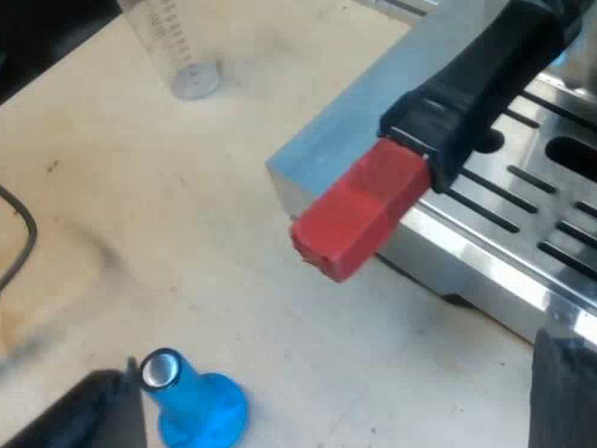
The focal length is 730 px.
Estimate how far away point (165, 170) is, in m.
0.53
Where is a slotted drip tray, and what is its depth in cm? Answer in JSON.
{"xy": [583, 195], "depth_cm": 37.4}
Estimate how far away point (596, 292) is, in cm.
34.5
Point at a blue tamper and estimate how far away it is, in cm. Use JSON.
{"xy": [204, 406], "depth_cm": 38.5}
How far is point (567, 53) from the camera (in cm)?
39.7
